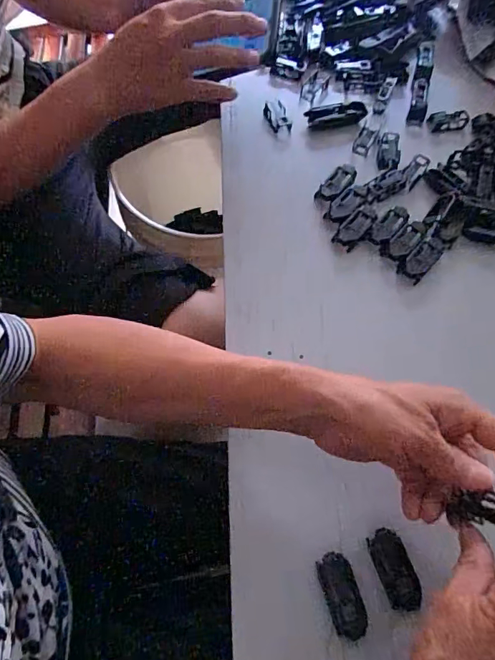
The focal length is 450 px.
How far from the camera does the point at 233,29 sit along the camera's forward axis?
39.4 centimetres

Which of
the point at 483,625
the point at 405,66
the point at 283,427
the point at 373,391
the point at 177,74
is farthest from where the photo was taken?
the point at 405,66

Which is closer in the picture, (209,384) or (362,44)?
(209,384)

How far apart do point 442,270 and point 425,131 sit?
181 mm

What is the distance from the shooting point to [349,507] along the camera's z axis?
339 millimetres

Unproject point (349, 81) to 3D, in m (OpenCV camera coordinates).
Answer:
(0.118, -0.290, 0.529)

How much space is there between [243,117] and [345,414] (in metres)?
0.36

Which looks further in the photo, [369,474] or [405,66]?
[405,66]

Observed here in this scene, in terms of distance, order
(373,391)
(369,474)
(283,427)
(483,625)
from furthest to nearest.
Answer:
(369,474)
(283,427)
(373,391)
(483,625)

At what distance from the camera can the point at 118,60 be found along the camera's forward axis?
1.307 ft

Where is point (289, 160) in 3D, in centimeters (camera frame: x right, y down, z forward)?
(4.3, -17.9, 47.7)

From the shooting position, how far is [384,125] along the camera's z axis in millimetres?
499

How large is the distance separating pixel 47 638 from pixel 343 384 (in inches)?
11.80

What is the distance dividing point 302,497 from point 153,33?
410 mm

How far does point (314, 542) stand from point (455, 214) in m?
0.33

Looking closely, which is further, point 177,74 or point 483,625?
point 177,74

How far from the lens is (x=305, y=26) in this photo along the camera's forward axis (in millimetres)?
550

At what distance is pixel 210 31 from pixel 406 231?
251mm

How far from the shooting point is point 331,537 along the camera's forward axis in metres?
0.34

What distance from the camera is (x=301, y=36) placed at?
0.54 m

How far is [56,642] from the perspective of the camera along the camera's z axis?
1.148ft

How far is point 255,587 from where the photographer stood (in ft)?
1.13

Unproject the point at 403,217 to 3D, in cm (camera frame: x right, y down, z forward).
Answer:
(15.0, -10.9, 44.0)
